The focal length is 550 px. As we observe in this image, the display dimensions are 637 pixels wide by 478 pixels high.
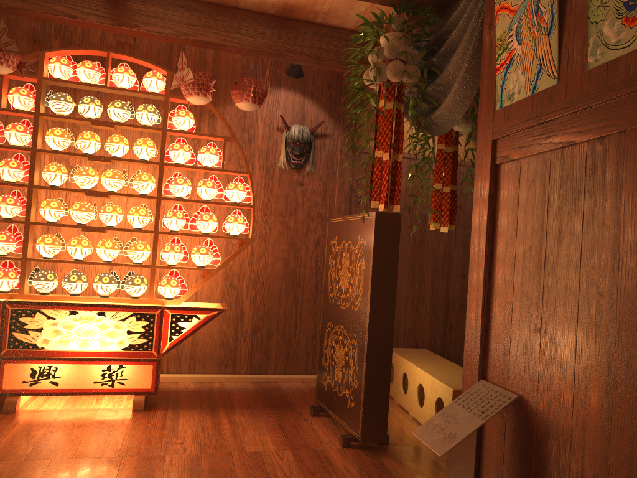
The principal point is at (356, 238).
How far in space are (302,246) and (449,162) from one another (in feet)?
4.49

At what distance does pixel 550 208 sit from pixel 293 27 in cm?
242

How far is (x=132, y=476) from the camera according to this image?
236 centimetres

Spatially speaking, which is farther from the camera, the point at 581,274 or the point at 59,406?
the point at 59,406

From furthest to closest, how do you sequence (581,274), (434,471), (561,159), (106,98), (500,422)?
(106,98), (434,471), (500,422), (561,159), (581,274)

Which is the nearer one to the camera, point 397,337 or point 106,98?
point 106,98

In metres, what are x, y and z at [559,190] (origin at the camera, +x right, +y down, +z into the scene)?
(0.67, -0.16, 1.81)

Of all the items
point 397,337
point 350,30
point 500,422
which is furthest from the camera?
point 397,337

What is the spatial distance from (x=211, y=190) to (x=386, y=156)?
4.21ft

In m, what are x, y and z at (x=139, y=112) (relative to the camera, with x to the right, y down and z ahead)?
(-1.38, -0.80, 3.49)

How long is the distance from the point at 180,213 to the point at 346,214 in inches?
56.5

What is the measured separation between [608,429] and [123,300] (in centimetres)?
290

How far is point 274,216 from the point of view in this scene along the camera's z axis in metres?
4.37

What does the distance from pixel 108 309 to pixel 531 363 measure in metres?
2.53

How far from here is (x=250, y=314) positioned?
430cm

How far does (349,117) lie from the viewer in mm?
4547

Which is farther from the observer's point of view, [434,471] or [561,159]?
[434,471]

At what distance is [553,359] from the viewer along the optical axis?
1.77 meters

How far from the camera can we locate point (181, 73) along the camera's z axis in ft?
11.0

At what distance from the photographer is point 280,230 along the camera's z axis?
4.38 metres

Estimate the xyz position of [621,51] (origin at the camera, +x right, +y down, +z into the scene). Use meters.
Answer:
(0.74, -0.53, 1.55)

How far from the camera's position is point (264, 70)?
14.3ft

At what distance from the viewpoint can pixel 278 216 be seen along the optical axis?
438cm
